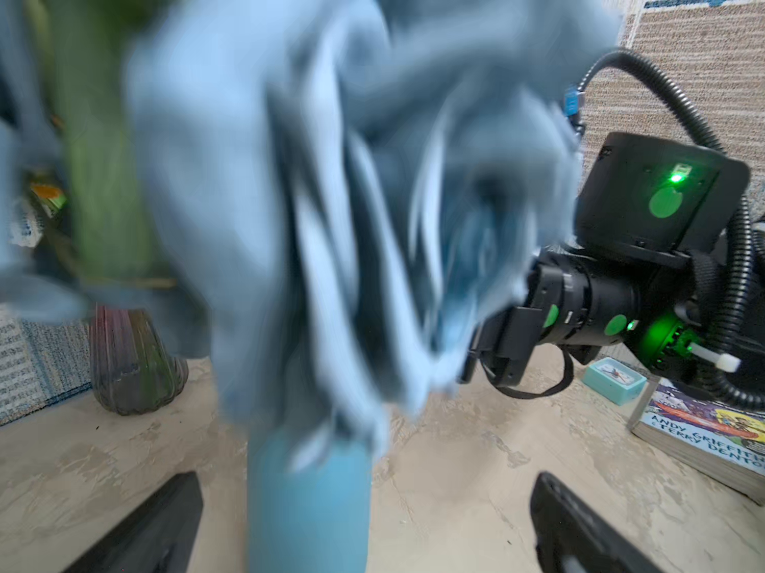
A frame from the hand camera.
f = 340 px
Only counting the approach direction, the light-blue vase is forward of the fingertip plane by 7.0 cm.
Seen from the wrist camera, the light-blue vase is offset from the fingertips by 3.1 cm to the left.
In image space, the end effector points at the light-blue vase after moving down.
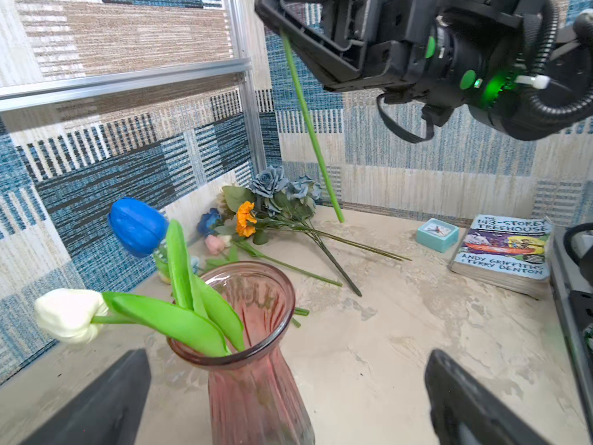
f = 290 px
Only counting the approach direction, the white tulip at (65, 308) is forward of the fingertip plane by 8.0 cm.
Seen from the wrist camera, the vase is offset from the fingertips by 1.6 cm to the left.
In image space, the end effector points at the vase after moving down.
